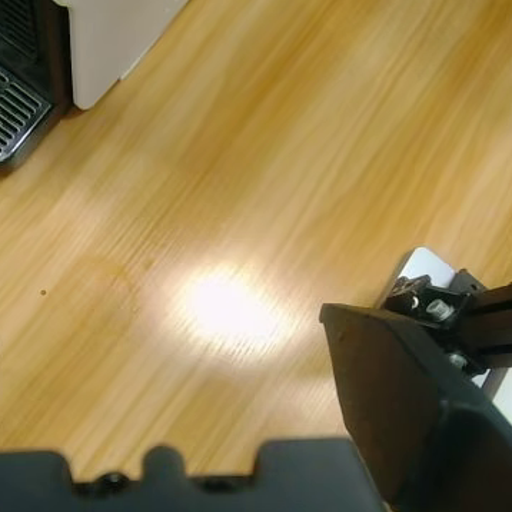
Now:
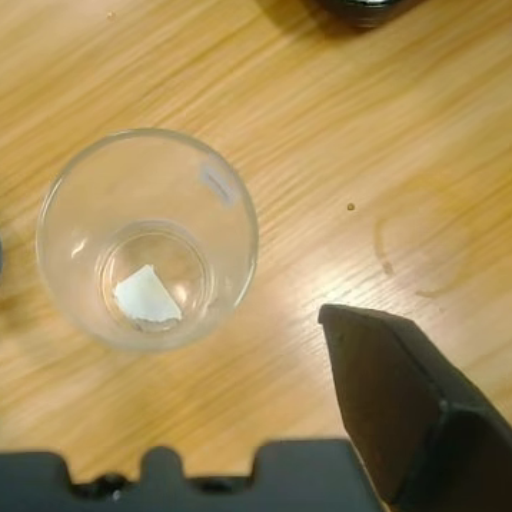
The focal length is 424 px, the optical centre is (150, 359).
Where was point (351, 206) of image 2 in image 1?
[43, 292]
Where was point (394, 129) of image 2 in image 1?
[53, 232]
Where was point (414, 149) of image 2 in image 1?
[71, 241]
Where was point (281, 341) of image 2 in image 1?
[28, 400]
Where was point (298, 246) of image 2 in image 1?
[16, 331]
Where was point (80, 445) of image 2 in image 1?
out of view
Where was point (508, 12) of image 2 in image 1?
[106, 124]
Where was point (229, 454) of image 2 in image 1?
hidden
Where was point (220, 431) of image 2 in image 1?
hidden
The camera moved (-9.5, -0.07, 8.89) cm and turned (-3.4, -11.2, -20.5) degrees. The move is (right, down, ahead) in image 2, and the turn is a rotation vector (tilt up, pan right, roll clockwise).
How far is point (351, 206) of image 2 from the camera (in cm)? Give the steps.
In image 1: (43, 292)
Lens distortion: small
With the camera's turn undone = (43, 292) rotated by (3.4, 11.2, 20.5) degrees = (160, 250)
Parallax in x = 160 - 351 = -191 px
Pixels from centre = 160 - 150 = 10 px
Depth = (focal length × move right - pixels from centre × move ahead) / parallax = (424 × (-9.5) - 10 × 8.89) / (-191) = (-4028 - 88.9) / (-191) = -4116.9 / (-191) = 21.6 cm
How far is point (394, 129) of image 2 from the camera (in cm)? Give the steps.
In image 1: (53, 232)
Lens distortion: small
With the camera's turn undone = (53, 232) rotated by (3.4, 11.2, 20.5) degrees = (190, 195)
Parallax in x = 190 - 394 = -204 px
Pixels from centre = 190 - 150 = 40 px
Depth = (focal length × move right - pixels from centre × move ahead) / parallax = (424 × (-9.5) - 40 × 8.89) / (-204) = (-4028 - 355.6) / (-204) = -4383.6 / (-204) = 21.5 cm
